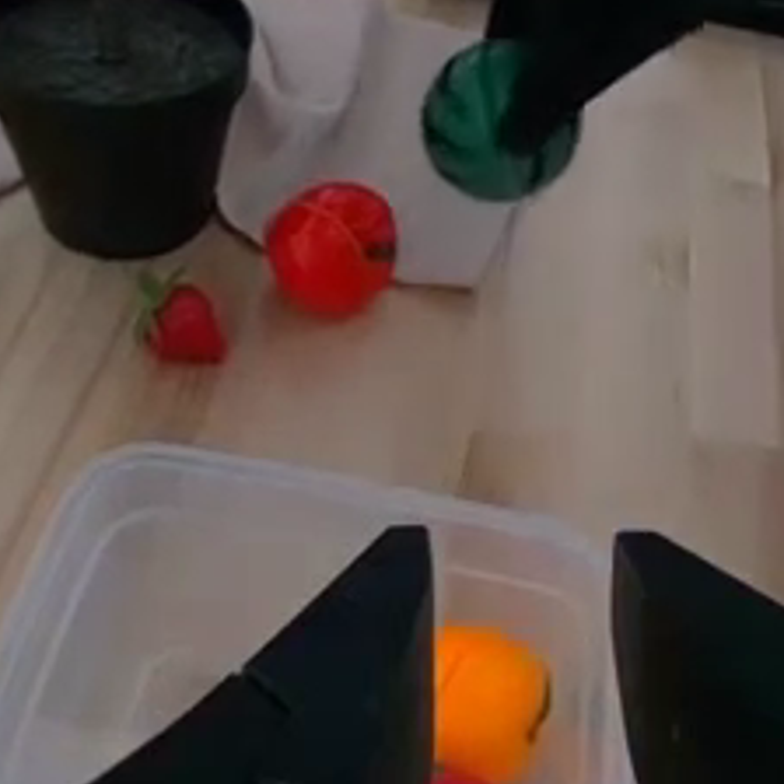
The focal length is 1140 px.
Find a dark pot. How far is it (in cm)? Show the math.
Pixel: (110, 92)
Endpoints: (11, 142), (250, 51)
Size in pixels = √((250 − 11)² + (142 − 51)²) = 256 px
True size ≈ 10.8 cm
Depth = focal length × true size / size in pixels = 1140 × 10.8 / 256 = 48.1 cm
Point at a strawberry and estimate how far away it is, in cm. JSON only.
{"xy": [187, 316], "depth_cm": 47.7}
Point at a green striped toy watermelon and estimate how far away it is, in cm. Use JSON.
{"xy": [498, 127], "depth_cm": 42.1}
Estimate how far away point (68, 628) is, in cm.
33.6
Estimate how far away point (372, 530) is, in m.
0.361
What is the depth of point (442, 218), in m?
0.565
